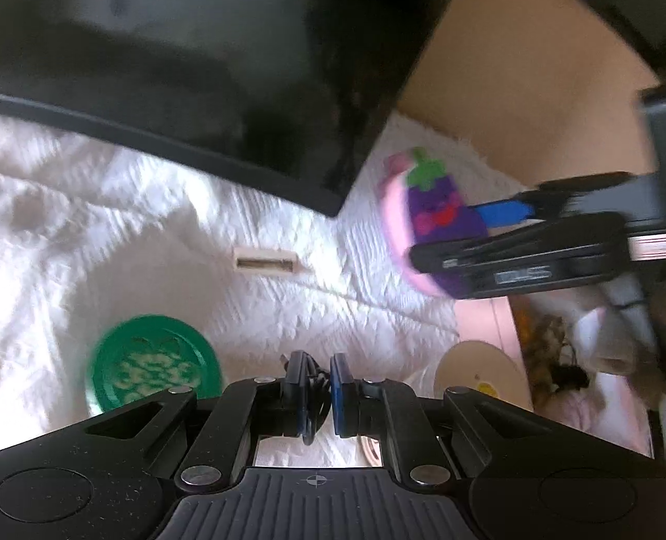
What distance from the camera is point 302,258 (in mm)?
320

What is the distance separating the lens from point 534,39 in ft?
0.883

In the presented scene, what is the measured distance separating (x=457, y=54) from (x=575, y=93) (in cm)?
12.8

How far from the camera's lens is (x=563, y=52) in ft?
0.890

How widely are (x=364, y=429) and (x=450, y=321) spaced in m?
0.276

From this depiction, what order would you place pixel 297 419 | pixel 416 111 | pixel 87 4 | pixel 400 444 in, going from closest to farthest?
pixel 400 444 < pixel 297 419 < pixel 87 4 < pixel 416 111

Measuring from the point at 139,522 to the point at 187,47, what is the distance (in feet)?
0.741

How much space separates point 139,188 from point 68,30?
14.3 cm

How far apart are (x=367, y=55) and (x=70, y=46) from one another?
0.619 feet

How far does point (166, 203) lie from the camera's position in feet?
0.925

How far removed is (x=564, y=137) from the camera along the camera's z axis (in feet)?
1.107

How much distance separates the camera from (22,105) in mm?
199

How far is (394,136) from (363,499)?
30.6cm

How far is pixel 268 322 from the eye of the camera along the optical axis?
0.283 metres

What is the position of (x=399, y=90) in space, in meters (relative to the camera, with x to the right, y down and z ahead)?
(0.039, -0.102, 0.204)

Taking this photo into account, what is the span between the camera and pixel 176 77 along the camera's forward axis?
0.653ft

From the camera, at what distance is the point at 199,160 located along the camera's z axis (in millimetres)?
236

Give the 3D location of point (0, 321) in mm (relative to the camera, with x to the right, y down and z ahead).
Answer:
(-199, 31, 168)

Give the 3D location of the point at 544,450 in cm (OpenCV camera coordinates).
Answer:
(4.2, 3.6, 6.3)

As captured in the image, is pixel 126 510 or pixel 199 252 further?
pixel 199 252

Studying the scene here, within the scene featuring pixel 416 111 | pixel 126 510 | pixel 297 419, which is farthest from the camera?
pixel 416 111

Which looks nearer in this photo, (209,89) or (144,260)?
(209,89)

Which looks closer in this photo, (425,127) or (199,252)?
(199,252)
